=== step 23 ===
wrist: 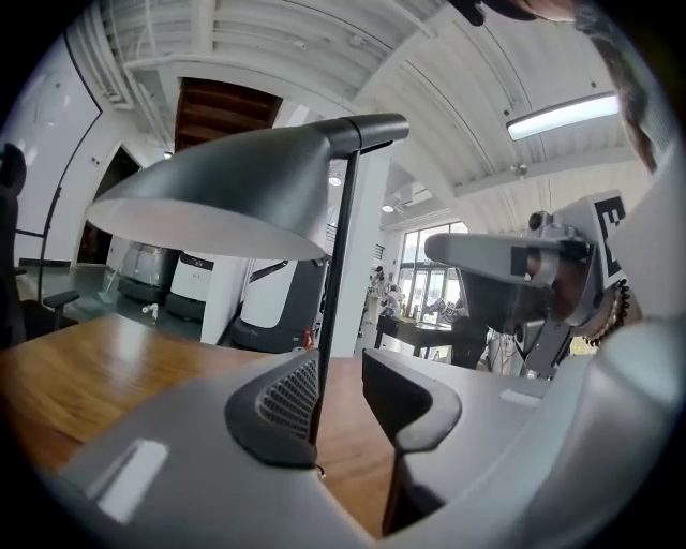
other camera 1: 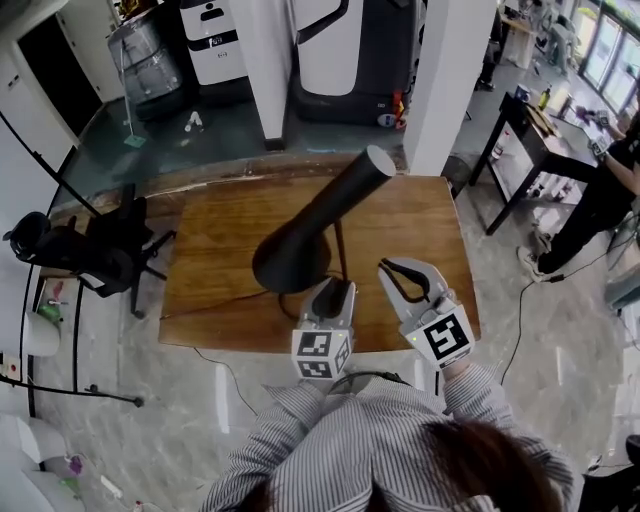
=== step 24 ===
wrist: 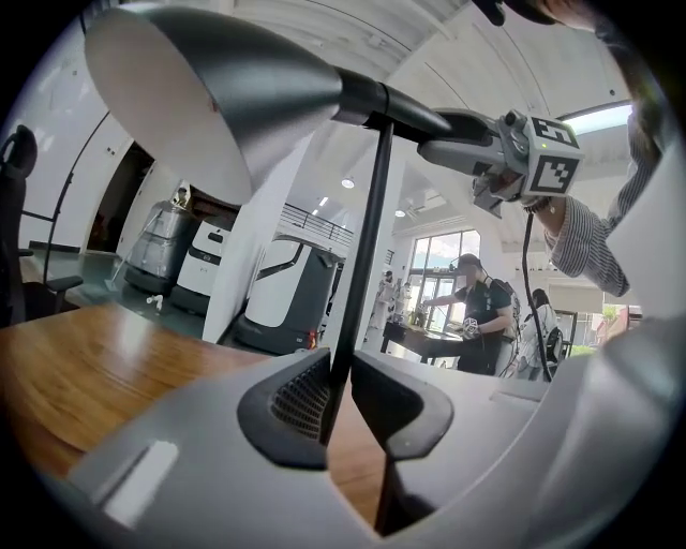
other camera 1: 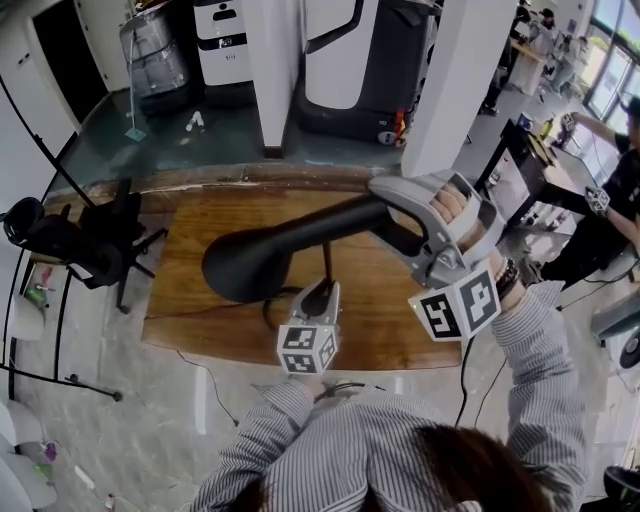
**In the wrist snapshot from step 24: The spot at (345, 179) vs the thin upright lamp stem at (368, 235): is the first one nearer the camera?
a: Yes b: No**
b

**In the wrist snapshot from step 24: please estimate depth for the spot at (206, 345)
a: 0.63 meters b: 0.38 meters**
b

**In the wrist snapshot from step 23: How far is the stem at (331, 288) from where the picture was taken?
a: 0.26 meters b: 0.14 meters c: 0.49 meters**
b

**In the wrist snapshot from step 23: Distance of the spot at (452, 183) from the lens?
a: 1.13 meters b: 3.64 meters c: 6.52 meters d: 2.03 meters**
d

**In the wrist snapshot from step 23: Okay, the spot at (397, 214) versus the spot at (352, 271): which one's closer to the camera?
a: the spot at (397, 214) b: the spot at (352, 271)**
b

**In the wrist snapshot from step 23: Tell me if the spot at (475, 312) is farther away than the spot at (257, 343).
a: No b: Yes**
a

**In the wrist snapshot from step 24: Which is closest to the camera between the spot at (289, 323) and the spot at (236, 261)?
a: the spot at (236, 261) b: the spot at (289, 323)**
a

